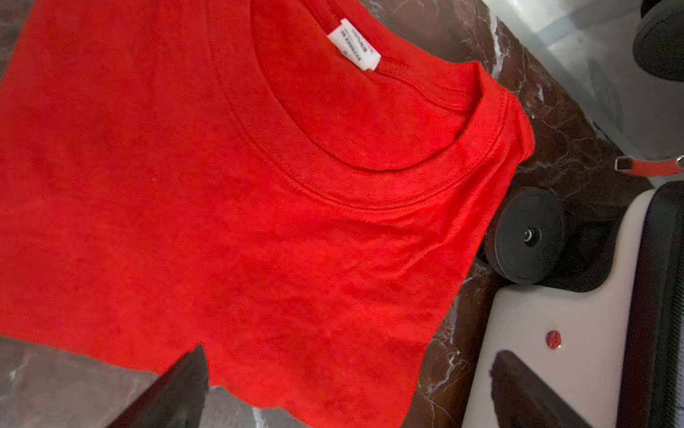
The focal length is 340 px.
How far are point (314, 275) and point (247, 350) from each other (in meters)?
0.045

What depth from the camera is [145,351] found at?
156 millimetres

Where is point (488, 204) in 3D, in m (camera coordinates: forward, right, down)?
(0.206, 0.090, -0.006)

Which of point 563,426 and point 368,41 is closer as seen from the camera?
point 563,426

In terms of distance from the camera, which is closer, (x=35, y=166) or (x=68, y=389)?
(x=35, y=166)

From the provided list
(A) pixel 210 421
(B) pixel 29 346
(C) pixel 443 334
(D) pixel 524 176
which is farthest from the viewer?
(D) pixel 524 176

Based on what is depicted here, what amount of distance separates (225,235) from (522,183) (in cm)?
22.9

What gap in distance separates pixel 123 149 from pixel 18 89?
41mm

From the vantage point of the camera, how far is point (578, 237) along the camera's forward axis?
0.758 feet

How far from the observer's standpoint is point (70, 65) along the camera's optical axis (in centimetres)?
13.6

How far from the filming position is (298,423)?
20.4cm

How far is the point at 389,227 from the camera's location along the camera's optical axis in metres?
0.204

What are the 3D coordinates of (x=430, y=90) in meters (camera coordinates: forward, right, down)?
(0.197, 0.053, -0.070)

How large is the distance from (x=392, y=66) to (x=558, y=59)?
0.219m

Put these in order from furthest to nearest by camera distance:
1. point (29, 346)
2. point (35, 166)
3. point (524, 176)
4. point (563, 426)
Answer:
point (524, 176) → point (29, 346) → point (35, 166) → point (563, 426)

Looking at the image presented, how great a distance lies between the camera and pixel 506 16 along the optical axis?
0.888 ft

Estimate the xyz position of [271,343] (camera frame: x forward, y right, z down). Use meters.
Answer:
(0.172, -0.034, 0.058)

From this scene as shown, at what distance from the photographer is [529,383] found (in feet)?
0.264

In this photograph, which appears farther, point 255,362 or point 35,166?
point 255,362

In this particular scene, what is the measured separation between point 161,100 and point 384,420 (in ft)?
0.643

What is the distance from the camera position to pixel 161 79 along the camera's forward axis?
0.149m

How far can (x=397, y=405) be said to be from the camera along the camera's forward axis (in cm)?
20.7

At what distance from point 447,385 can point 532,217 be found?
122mm
